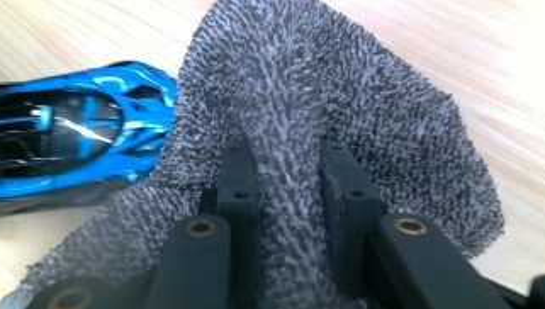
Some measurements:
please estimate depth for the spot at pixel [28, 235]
About 172 mm.
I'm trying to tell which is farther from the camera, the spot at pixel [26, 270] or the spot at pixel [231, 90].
The spot at pixel [26, 270].
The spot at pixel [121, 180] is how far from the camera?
About 159 mm.
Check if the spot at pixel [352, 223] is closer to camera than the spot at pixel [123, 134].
Yes.
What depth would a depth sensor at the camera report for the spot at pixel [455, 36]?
About 202 mm.
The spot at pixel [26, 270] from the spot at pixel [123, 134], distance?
About 78 mm.
